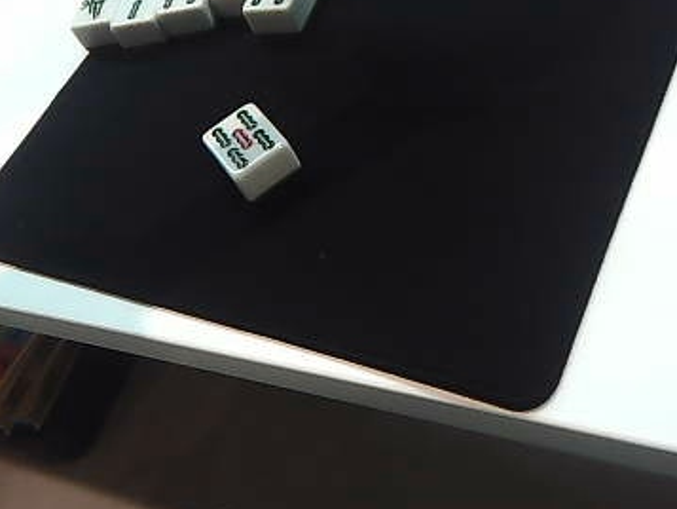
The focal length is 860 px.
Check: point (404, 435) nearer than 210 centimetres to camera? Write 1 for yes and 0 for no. 1
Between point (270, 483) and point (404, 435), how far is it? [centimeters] 21 centimetres
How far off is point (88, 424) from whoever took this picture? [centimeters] 138 centimetres
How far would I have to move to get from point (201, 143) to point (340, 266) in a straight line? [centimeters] 13 centimetres
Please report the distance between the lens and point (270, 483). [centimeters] 125 centimetres
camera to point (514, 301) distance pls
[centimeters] 34 centimetres
